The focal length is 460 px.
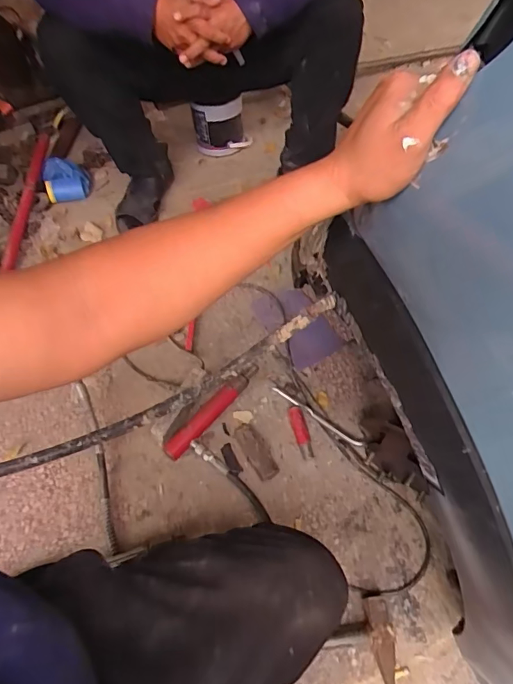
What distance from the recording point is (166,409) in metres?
0.660

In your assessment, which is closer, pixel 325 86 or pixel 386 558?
pixel 386 558

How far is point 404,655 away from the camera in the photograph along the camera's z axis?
30.09 inches

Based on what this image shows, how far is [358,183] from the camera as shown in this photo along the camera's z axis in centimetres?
37.8

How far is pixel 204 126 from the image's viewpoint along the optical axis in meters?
1.391

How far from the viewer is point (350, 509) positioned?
88.5 centimetres

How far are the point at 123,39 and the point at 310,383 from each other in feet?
2.665

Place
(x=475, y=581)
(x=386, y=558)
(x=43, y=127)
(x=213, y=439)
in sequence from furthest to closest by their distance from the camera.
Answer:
(x=43, y=127) → (x=213, y=439) → (x=386, y=558) → (x=475, y=581)

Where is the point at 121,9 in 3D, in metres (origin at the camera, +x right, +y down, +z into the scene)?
(-0.254, -0.628, 0.876)

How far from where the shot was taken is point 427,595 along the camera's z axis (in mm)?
804

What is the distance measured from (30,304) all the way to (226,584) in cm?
39.2

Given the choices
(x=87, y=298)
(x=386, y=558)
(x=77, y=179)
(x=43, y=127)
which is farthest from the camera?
(x=43, y=127)

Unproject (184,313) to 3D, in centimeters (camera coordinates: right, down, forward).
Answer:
(-6.2, -2.4, 39.7)

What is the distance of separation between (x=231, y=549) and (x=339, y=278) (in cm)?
36.3

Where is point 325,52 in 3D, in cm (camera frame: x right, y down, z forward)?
(14.9, -62.5, 100.3)

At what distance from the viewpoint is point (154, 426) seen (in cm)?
92.6

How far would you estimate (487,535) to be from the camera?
40.6 centimetres

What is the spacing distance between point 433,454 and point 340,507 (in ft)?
1.615

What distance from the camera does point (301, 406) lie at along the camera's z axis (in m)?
0.989

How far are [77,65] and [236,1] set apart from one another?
0.367 m

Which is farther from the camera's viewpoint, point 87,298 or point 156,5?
point 156,5

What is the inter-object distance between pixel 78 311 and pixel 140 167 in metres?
1.007

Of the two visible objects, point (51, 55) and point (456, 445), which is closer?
point (456, 445)
